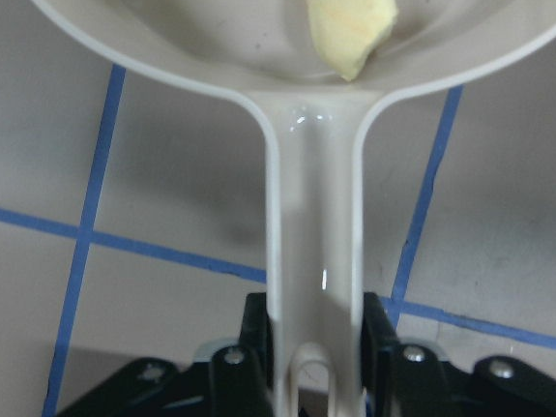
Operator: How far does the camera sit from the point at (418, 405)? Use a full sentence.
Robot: The distance between the lens and the point at (418, 405) is 3.3 inches.
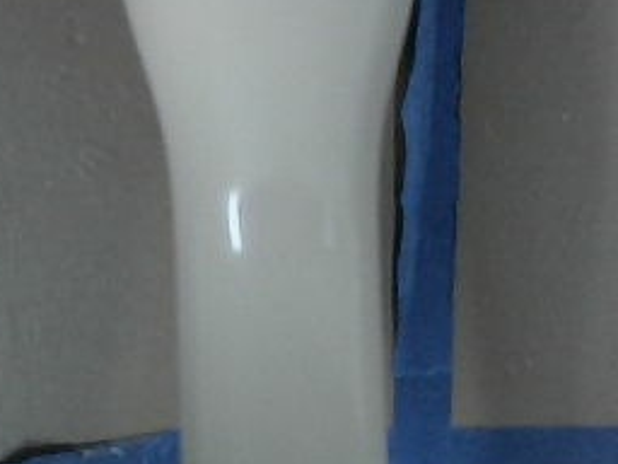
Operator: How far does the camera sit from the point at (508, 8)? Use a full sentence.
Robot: The distance between the lens and the point at (508, 8) is 6.9 inches.
